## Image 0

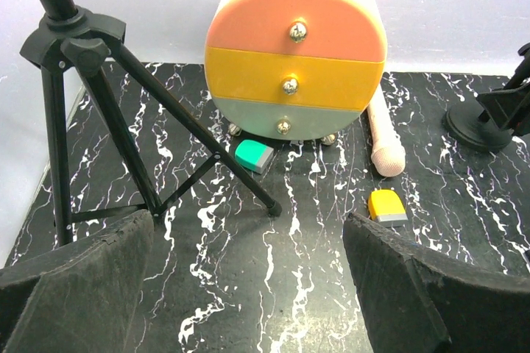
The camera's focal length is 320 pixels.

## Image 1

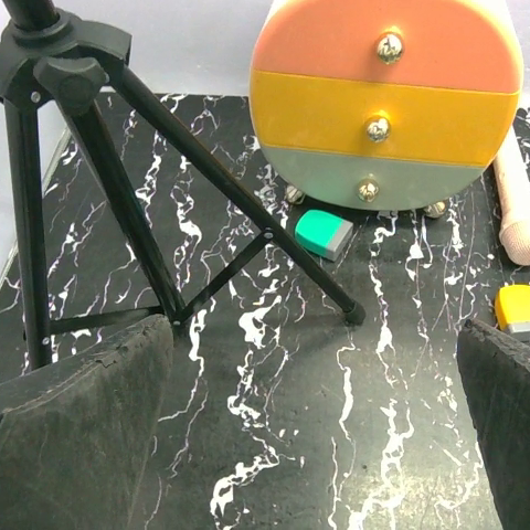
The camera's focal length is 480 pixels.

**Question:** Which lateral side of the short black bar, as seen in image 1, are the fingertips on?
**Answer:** Right.

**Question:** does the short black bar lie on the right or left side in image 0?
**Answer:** Left.

